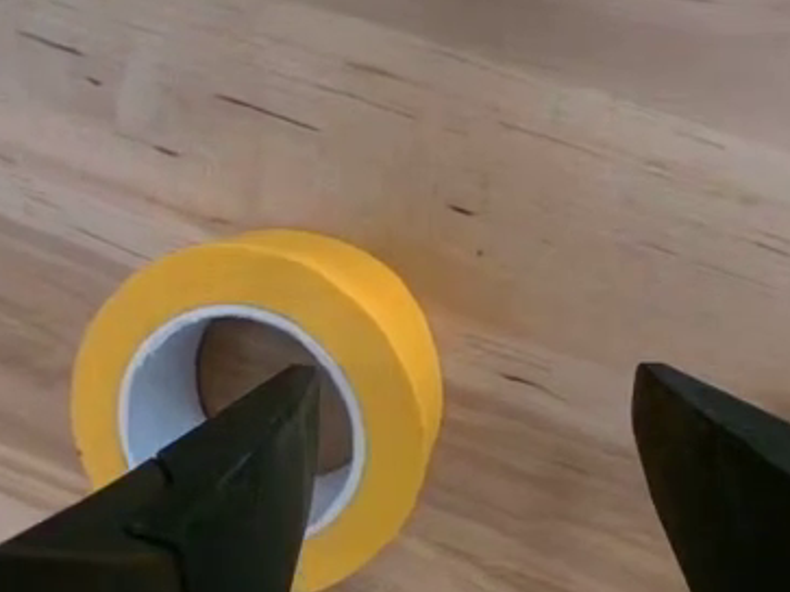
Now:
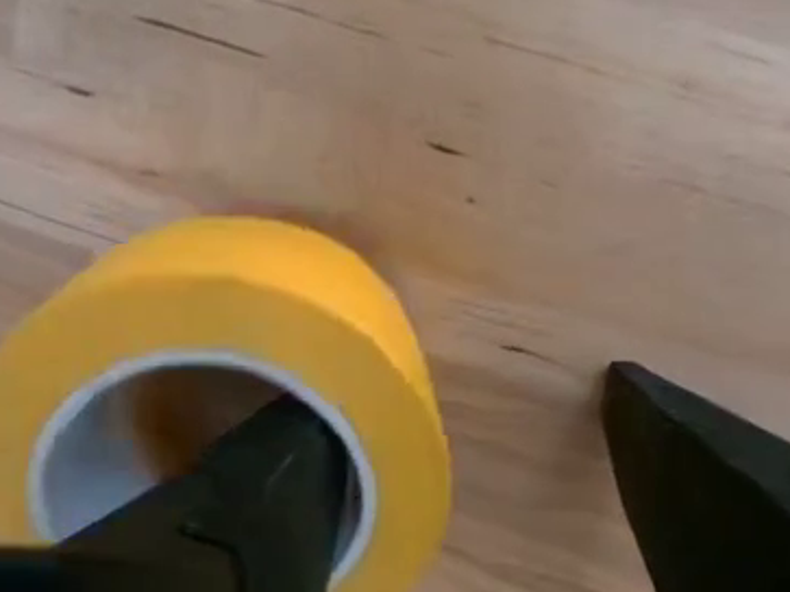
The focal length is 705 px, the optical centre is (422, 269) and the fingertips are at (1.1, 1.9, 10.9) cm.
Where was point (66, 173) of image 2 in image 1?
[152, 218]
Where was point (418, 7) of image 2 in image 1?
[443, 96]
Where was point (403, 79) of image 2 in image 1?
[429, 152]
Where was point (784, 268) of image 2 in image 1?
[743, 320]
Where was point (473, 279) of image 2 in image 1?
[481, 318]
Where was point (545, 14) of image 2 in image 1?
[544, 104]
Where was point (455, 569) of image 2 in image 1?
[458, 567]
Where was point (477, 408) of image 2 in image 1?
[480, 426]
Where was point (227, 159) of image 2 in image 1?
[283, 212]
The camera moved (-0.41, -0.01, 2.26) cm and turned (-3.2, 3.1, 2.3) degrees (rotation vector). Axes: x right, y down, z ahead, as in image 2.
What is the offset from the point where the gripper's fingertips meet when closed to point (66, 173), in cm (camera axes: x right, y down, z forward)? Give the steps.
Same point in image 1: (152, 218)
Lens distortion: small
Corrected for the turn = (152, 218) rotated by (3.2, -3.1, -2.3) degrees = (103, 189)
Shift in x = 103 - 66 = 37 px
Pixels from centre = 103 - 422 = -319 px
Depth = (focal length * move right - pixels from centre * move ahead) / shift = (705 * (-0.41) - (-319) * 2.26) / 37 = (-289.05 - (-720.94)) / 37 = 431.89 / 37 = 11.7 cm
Right of the camera = (x - centre x) * depth / focal length = (66 - 422) * 11.7 / 705 = -5.9 cm
Down from the camera = (y - centre y) * depth / focal length = (173 - 269) * 11.7 / 705 = -1.6 cm
From the fingertips = (right, down, depth) - fingertips = (-5.9, -1.6, 11.7) - (1.1, 1.9, 10.9) = (-7.0, -3.5, 0.8) cm
Is that point where the fingertips would close? no
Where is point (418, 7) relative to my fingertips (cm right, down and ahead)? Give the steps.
Same point in image 1: (443, 96)
Lens distortion: small
Corrected for the turn = (443, 96) rotated by (3.2, -3.1, -2.3) degrees = (397, 54)
Shift in y = 54 - 7 = 47 px
Pixels from centre = 54 - 269 = -215 px
Depth = (focal length * move down - pixels from centre * move ahead) / shift = (705 * (-0.01) - (-215) * 2.26) / 47 = (-7.05 - (-485.9)) / 47 = 478.85 / 47 = 10.2 cm
Right of the camera = (x - centre x) * depth / focal length = (418 - 422) * 10.2 / 705 = -0.1 cm
Down from the camera = (y - centre y) * depth / focal length = (7 - 269) * 10.2 / 705 = -3.8 cm
From the fingertips = (right, down, depth) - fingertips = (-0.1, -3.8, 10.2) - (1.1, 1.9, 10.9) = (-1.2, -5.7, -0.7) cm
Is that point where the fingertips would close? no
